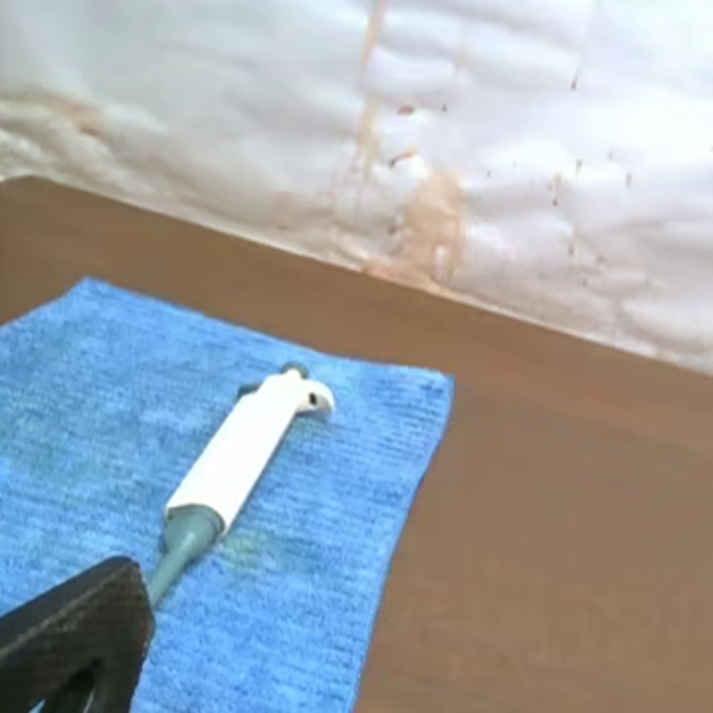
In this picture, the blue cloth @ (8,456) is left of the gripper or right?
left
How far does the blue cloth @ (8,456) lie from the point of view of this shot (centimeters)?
32.4 centimeters
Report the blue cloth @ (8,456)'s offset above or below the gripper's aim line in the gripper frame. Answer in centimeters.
down 11.5 centimeters
